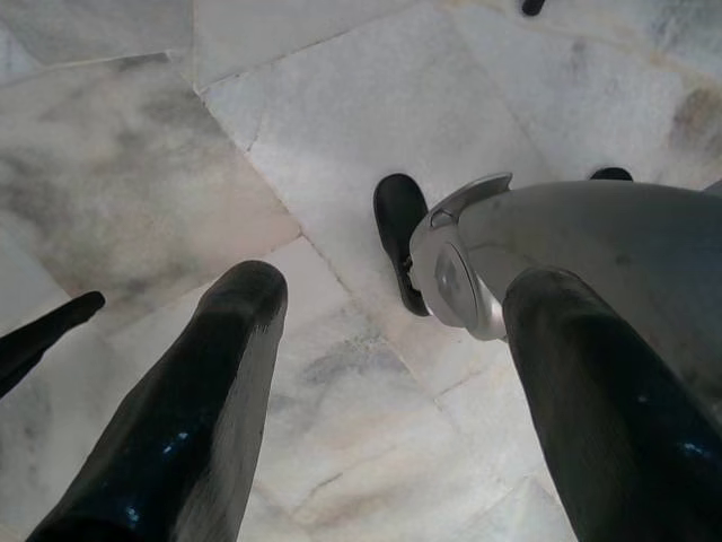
> Could you estimate how far point (654, 23) is from the camera? Answer in centimeters. Round it.
57
> What distance separates point (561, 41) from the camera? Answer in centimeters. Round it.
57
> What distance is point (282, 497) from the camera at? Answer in centimeters. Round it.
65
> Say how far point (602, 136) is from point (377, 412). Answer in centimeters. Round it.
49
> Estimate the distance between the camera and point (377, 412). Answer in centimeters. Round it.
64
> More than 130 centimeters between the camera and point (602, 136)?
no
